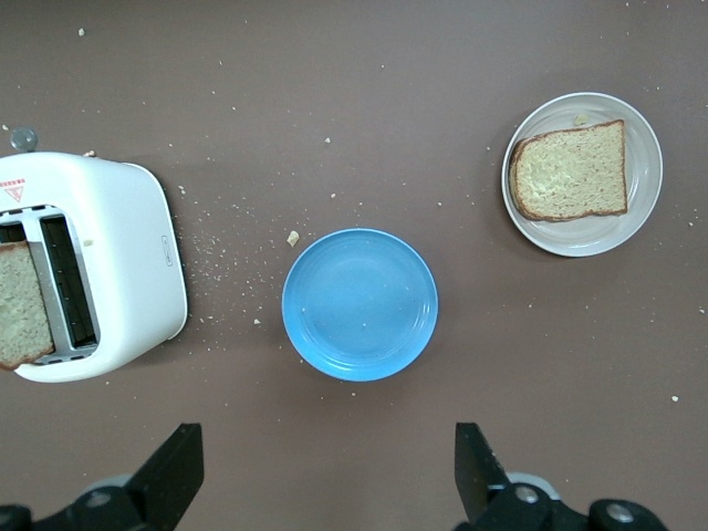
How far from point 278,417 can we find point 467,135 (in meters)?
0.45

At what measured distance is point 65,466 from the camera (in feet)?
1.97

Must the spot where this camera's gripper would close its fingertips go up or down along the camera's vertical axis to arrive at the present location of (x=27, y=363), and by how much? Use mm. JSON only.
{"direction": "down", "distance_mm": 26}

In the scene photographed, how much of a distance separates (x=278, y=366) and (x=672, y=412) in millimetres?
542

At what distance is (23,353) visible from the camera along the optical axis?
0.38m

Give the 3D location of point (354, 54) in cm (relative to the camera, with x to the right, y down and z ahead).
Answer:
(-0.4, -26.6, 52.7)

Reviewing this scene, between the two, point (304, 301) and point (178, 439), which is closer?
point (178, 439)

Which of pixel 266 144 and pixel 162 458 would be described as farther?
pixel 266 144

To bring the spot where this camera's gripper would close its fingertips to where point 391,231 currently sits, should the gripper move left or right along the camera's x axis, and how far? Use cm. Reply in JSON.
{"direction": "right", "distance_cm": 5.3}

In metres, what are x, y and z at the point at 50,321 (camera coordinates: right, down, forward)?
(-0.296, 0.049, 0.408)

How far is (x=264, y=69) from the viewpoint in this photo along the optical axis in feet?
1.74

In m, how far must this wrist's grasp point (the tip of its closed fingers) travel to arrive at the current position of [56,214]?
0.37

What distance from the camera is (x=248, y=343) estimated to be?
0.57 m

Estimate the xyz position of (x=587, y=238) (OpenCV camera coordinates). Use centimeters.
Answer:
(29.3, -4.0, 54.2)

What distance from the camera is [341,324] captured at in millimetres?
566

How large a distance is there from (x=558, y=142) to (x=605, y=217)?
116 millimetres

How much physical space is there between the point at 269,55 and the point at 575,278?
48.4 cm

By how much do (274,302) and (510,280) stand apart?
312 millimetres

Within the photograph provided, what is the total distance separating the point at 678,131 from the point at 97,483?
0.91 metres

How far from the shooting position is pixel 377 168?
54.5 centimetres

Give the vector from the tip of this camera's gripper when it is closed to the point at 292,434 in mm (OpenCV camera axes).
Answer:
(-80, 165, 427)

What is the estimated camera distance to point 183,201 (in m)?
0.55

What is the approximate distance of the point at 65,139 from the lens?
541 millimetres

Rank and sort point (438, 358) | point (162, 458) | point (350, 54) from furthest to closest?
1. point (438, 358)
2. point (350, 54)
3. point (162, 458)

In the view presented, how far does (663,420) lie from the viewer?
22.99 inches

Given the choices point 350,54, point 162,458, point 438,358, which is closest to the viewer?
point 162,458

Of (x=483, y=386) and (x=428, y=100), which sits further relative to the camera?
(x=483, y=386)
